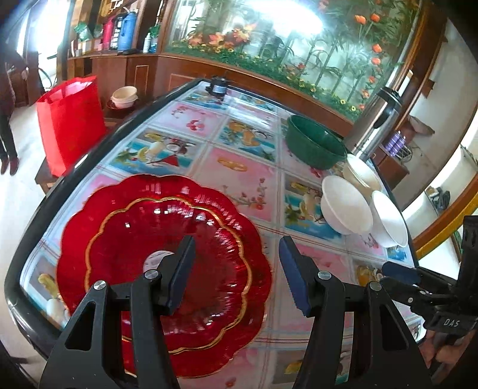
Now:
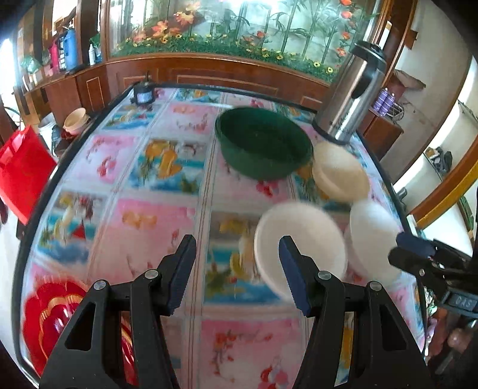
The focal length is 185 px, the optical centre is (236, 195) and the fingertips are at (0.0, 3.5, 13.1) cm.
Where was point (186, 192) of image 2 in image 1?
[266, 158]
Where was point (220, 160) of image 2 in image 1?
[284, 147]
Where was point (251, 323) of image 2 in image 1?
[316, 250]
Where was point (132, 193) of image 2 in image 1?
[225, 147]
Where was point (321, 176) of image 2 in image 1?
[351, 172]
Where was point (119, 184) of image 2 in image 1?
[212, 139]
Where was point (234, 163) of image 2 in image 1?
[296, 149]
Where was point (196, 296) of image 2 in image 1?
[279, 222]
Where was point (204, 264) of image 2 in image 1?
[283, 203]
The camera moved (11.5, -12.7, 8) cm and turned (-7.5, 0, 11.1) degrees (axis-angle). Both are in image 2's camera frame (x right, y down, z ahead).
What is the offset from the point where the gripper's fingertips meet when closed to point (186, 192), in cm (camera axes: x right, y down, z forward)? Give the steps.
Same point in image 1: (266, 158)
Lens distortion: small
With the camera's turn undone = (266, 158) rotated by (7.5, 0, -11.1) degrees = (257, 127)
Parallax in x = 257 - 186 = 71 px
Pixels from centre = 257 - 236 = 21 px
Depth = (focal length * move right - pixels from centre * move ahead) / parallax = (185 * 11.5 - 21 * 8) / 71 = (2127.5 - 168) / 71 = 1959.5 / 71 = 27.6 cm
Right of the camera ~ -7.7 cm
Down from the camera ~ -0.5 cm
From the fingertips = (right, down, depth) - fingertips = (-7.7, -0.5, 27.6) - (0.0, 3.5, 13.1) = (-7.7, -4.0, 14.5) cm
Would the fingertips close on that exact spot? no
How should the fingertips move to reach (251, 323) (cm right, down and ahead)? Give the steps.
Same point in image 1: (316, 250)
Lens distortion: too large to triangulate
Depth ~ 18.0 cm
Right of the camera ~ 1.7 cm
Down from the camera ~ 15.1 cm
From the fingertips = (right, down, depth) - fingertips = (1.7, 15.1, 18.0) - (0.0, 3.5, 13.1) = (1.7, 11.6, 4.9) cm
Would the fingertips close on that exact spot? no
